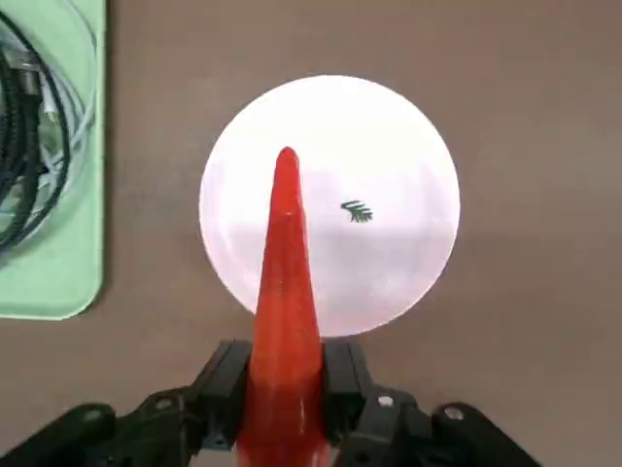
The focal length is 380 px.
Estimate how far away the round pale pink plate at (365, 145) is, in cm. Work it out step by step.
Real size ≈ 18.2 cm
Opposite edges: (208, 162), (453, 244)
Size in the image = √((453 - 208)² + (244 - 162)²) = 258 px
Distance from the camera = focal length × real size / size in the image = 380 × 18.2 / 258 = 26.8 cm
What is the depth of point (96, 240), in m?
0.268
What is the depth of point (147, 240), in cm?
27.7
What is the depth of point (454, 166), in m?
0.280
